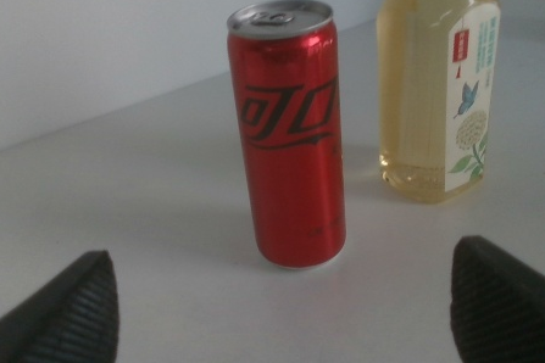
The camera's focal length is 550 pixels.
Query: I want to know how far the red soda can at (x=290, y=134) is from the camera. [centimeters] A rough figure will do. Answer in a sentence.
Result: The estimated depth of the red soda can at (x=290, y=134) from the camera is 28 centimeters.
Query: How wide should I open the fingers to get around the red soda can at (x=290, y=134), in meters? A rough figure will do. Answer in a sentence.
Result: The real-world width of the red soda can at (x=290, y=134) is close to 0.05 meters.
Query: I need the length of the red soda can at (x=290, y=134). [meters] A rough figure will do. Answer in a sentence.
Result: Tip to tip, the red soda can at (x=290, y=134) measures about 0.16 meters.
